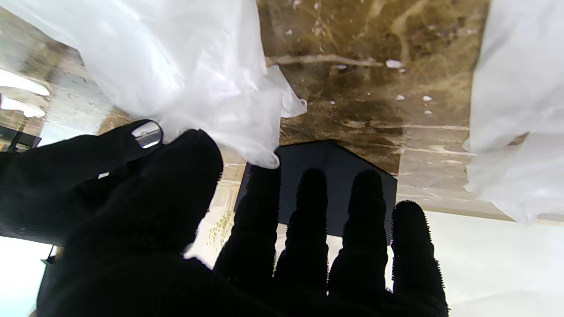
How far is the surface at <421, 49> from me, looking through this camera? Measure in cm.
Depth: 9.2 centimeters.
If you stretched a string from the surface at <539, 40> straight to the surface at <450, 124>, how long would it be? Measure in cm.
roughly 7.0 centimeters
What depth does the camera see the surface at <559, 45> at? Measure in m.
Roughly 0.075 meters from the viewpoint.
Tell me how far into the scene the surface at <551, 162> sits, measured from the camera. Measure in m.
0.133 meters from the camera.
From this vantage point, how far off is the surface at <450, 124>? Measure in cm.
14.2 centimeters.
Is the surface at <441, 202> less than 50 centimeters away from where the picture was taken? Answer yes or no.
Yes
